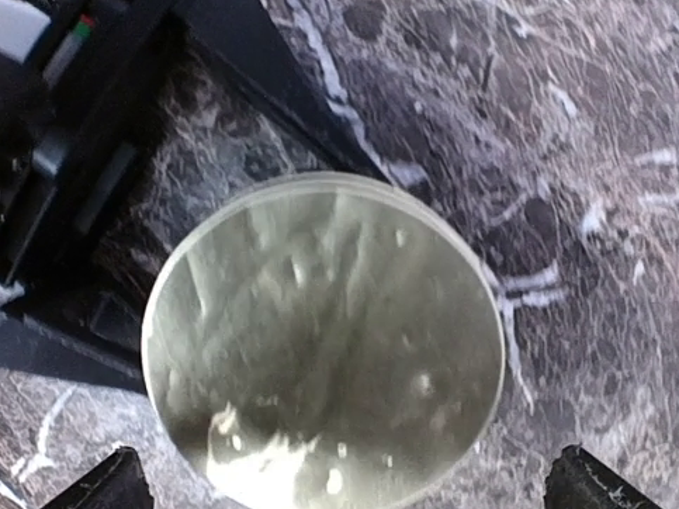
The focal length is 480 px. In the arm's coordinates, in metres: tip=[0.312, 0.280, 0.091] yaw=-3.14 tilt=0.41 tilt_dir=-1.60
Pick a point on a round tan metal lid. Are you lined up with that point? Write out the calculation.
Round tan metal lid: at (324, 335)
Where the gripper would land: (347, 460)
Offset right in the image ≈ -0.005 m
Offset up in the image ≈ 0.031 m
Image right, in the arm's axes = (cos(yaw), sin(yaw)) = (cos(-3.14), sin(-3.14)) = (-1.000, -0.002)
Image up, in the arm's axes = (-sin(yaw), cos(yaw)) = (0.002, -1.000)
Move = offset right × image right + offset up × image up = -0.005 × (-1.000, -0.002) + 0.031 × (0.002, -1.000) = (0.005, -0.031) m
Goal = tip + move = (0.312, 0.280) + (0.005, -0.031) = (0.317, 0.249) m
Distance to move = √(0.005² + (-0.031)²) = 0.031 m
Lined up (within 0.02 m)? 0.031 ≥ 0.02, so no
